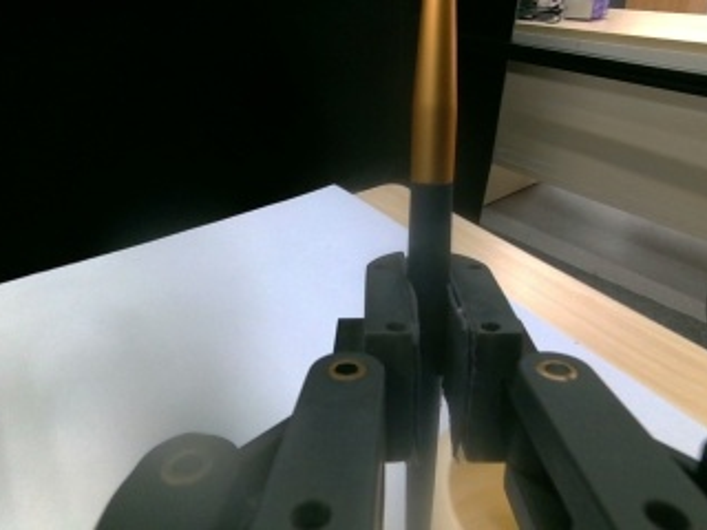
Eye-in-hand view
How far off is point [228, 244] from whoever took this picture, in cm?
54.6 cm

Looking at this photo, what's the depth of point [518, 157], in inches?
66.2 in

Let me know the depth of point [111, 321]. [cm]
44.2 cm

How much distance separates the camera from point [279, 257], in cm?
51.7 cm

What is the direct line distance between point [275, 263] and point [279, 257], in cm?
1.3 cm

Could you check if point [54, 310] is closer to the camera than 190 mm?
no

